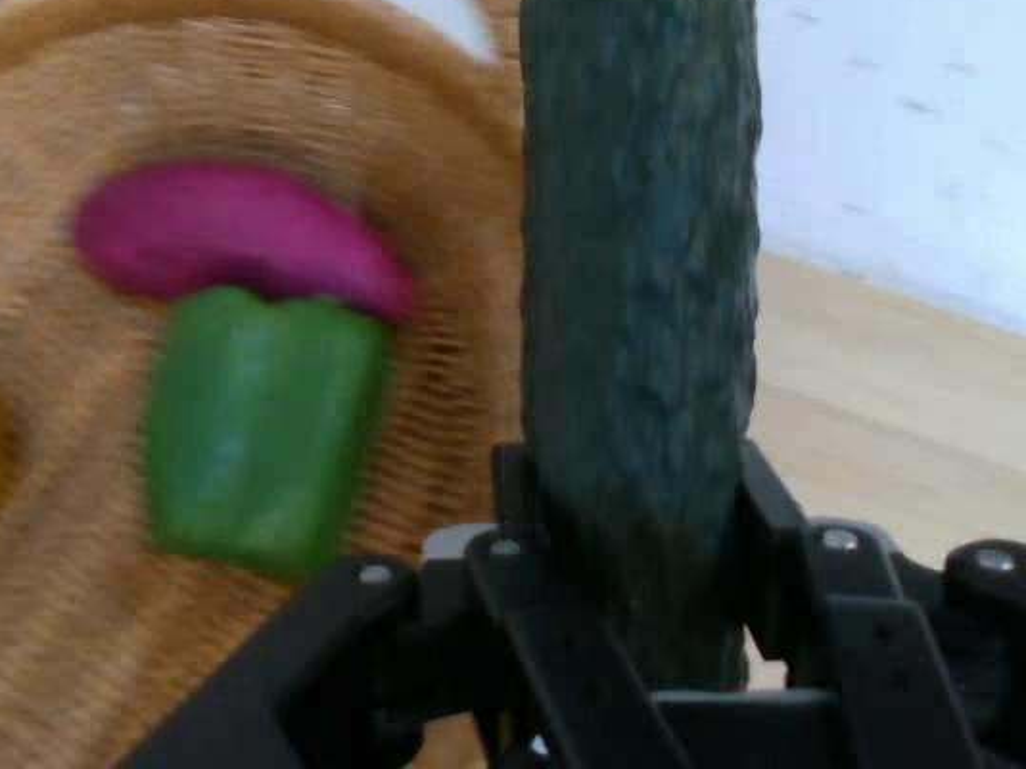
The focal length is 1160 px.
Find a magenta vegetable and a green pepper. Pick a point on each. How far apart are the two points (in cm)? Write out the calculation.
Magenta vegetable: at (171, 231), depth ≈ 36.5 cm
Green pepper: at (265, 386), depth ≈ 32.6 cm
Offset in the image plane ≈ 5.8 cm
Depth offset = 36.5 - 32.6 = 3.9 cm
Distance = √(offset in the image plane² + depth offset²) = √(5.8² + 3.9²) = 7.0 cm
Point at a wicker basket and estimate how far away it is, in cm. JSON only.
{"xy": [43, 639], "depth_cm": 37.3}
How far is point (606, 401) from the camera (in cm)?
15.1
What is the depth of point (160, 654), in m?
0.368
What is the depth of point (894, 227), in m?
0.410
